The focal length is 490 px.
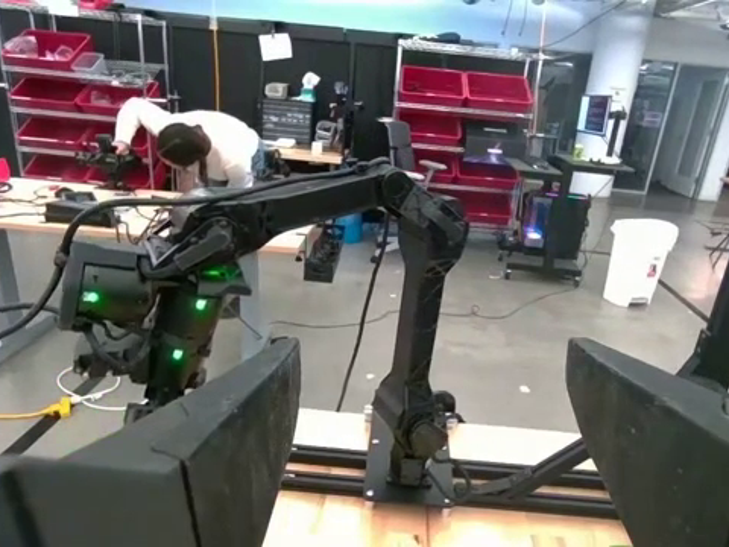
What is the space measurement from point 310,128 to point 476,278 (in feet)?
7.082

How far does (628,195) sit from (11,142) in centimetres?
611.6

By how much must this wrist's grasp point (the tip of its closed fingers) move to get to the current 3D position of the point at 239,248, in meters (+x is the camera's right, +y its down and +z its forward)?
(-0.127, -0.042, 0.334)

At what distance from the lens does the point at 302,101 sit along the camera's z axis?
469.6cm

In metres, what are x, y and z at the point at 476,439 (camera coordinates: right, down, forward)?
(0.187, 0.278, 0.808)

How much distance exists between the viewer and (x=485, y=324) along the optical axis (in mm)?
3203

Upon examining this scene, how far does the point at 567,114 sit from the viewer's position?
4.533 meters

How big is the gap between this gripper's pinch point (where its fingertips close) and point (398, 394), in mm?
553

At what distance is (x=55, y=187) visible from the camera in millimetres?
2360

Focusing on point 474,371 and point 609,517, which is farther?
point 474,371

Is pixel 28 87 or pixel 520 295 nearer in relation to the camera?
pixel 520 295

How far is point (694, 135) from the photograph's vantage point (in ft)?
16.140

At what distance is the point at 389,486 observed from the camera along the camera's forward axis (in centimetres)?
68.1

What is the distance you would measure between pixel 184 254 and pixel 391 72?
180.37 inches

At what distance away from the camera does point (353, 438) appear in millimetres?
793

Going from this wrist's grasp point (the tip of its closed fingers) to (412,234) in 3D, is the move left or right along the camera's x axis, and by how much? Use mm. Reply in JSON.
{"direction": "right", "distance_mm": 38}

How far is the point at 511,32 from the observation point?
459.2 cm

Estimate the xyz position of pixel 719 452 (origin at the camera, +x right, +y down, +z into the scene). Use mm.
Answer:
(47, 24, 61)

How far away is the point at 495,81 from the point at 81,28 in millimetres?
3854

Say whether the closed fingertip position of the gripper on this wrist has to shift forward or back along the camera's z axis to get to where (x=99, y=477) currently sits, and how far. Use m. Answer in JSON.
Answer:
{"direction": "back", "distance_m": 0.061}

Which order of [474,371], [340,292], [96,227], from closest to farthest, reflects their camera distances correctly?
[96,227] → [474,371] → [340,292]

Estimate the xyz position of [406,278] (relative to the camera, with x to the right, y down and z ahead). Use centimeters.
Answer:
(5.1, 0.7, 59.3)

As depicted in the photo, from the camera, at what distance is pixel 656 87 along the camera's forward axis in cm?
482.9

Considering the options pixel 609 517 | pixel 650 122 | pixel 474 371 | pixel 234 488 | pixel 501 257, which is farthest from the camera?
pixel 650 122

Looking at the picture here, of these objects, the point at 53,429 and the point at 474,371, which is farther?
the point at 474,371

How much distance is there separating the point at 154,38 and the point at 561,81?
12.593 ft

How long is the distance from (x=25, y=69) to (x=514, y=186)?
449.9 centimetres
